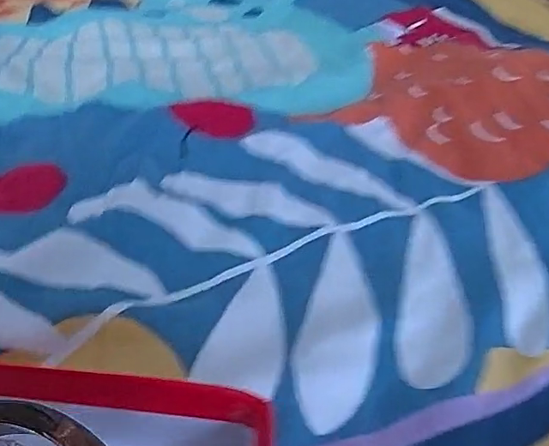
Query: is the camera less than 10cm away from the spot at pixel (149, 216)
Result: no
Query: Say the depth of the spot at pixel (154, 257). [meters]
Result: approximately 0.23m
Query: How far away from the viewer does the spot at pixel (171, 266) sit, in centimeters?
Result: approximately 23cm
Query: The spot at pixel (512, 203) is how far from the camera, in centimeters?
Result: approximately 29cm
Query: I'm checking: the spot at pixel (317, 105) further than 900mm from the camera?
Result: no
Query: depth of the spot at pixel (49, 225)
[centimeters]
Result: approximately 25cm
